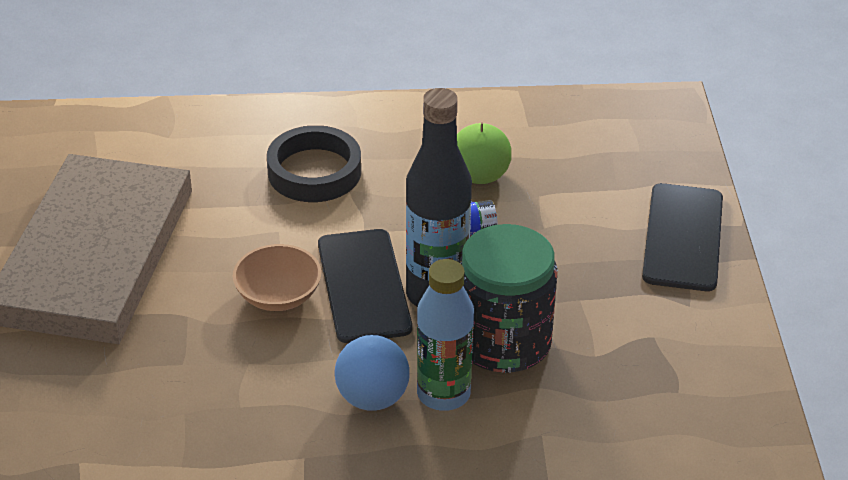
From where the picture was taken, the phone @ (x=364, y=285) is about 1.6 metres away.
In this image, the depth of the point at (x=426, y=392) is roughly 1.5 metres.
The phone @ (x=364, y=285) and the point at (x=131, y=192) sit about 0.3 metres from each other.
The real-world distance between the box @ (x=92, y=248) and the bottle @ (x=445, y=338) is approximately 0.4 metres.
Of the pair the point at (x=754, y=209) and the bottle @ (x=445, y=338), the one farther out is the point at (x=754, y=209).
